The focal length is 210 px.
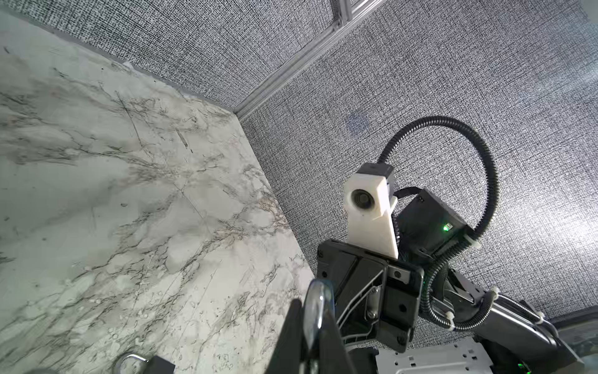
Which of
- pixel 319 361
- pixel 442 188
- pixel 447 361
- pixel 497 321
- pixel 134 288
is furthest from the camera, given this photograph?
pixel 442 188

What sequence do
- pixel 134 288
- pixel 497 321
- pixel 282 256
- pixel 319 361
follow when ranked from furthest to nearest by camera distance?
pixel 282 256 → pixel 497 321 → pixel 134 288 → pixel 319 361

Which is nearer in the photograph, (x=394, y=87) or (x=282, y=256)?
(x=282, y=256)

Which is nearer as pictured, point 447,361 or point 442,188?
point 447,361

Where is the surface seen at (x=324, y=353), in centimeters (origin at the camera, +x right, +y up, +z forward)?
(0.5, -4.6, 6.4)

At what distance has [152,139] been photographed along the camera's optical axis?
1.276 feet

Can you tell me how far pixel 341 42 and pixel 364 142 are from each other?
32.0 centimetres

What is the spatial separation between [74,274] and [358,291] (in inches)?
11.68

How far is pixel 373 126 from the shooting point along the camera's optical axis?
681 mm

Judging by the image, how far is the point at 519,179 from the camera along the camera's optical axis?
1.906 feet

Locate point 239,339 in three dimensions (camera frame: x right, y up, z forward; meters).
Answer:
(-0.116, -0.235, 0.355)

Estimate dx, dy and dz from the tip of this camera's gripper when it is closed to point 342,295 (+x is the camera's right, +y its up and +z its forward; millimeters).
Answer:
(28, -25, 68)

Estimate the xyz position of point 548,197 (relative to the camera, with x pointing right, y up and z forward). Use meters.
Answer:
(0.650, -0.012, 0.565)

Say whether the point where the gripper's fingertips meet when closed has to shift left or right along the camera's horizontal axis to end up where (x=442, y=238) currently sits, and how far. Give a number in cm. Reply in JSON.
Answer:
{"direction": "right", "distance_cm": 15.0}

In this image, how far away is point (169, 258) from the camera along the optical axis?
31.6cm

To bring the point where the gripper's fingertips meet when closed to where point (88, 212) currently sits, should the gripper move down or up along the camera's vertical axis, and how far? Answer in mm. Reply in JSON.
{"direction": "up", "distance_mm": 27}

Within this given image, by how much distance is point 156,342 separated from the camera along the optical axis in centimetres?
25.7

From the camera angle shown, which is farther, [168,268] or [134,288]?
[168,268]

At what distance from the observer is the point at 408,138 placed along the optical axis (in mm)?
654

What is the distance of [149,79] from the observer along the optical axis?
0.457m

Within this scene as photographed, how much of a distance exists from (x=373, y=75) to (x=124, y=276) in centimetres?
75.0

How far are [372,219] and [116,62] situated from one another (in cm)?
53.8

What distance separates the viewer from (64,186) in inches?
9.88

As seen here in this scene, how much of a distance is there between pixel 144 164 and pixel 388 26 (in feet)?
2.456

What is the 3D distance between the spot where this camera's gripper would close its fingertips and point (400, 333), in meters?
0.133

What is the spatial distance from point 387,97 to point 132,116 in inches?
25.86

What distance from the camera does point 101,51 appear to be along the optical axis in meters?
0.389
